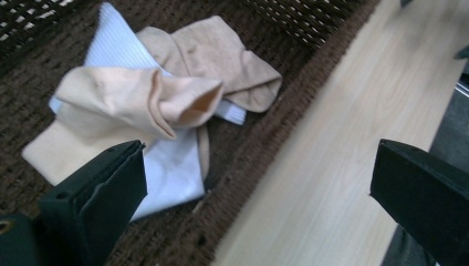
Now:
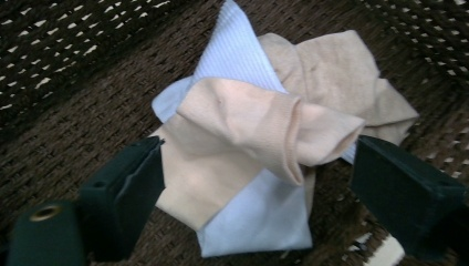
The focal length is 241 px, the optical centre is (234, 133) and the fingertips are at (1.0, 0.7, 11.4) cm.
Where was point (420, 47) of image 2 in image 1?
[279, 24]
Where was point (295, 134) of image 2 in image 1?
[157, 97]
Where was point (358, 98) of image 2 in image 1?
[230, 68]
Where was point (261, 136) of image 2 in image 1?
[129, 103]
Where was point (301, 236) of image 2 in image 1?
[195, 186]
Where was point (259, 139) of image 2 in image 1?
[127, 105]
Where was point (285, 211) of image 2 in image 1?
[181, 170]
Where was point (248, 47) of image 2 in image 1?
[126, 40]
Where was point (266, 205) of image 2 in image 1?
[163, 168]
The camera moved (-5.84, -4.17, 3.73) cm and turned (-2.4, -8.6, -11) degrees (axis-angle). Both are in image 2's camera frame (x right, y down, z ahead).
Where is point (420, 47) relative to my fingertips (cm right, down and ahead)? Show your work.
In image 1: (279, 24)
Lens distortion: small
Without the rotation = (279, 24) rotated by (2.4, 8.6, 11) degrees = (342, 21)
Disparity in x = 342 - 420 = -78 px
Pixels from centre = 342 - 234 = 108 px
Depth = (focal length * move right - pixels from centre * move ahead) / disparity = (241 * (-5.84) - 108 * 3.73) / (-78) = (-1407.44 - 402.84) / (-78) = -1810.28 / (-78) = 23.2 cm
Right of the camera: about 18.1 cm
Down from the camera: about -8.4 cm
From the fingertips = (right, down, depth) - fingertips = (18.1, -8.4, 23.2) - (1.0, 0.7, 11.4) = (17.1, -9.1, 11.8) cm
If I closed now, would that point be between the fingertips? no
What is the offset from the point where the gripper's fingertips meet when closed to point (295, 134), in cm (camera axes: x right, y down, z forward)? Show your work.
In image 1: (157, 97)
Lens distortion: small
Without the rotation = (157, 97) rotated by (2.4, 8.6, 11) degrees = (204, 78)
Disparity in x = 204 - 295 = -91 px
Pixels from centre = 204 - 234 = -30 px
Depth = (focal length * move right - pixels from centre * move ahead) / disparity = (241 * (-5.84) - (-30) * 3.73) / (-91) = (-1407.44 - (-111.9)) / (-91) = -1295.54 / (-91) = 14.2 cm
Right of the camera = (x - centre x) * depth / focal length = (295 - 234) * 14.2 / 241 = 3.6 cm
Down from the camera = (y - centre y) * depth / focal length = (134 - 133) * 14.2 / 241 = 0.1 cm
From the fingertips = (right, down, depth) - fingertips = (3.6, 0.1, 14.2) - (1.0, 0.7, 11.4) = (2.6, -0.6, 2.8) cm
If I closed now, would that point be between the fingertips? no
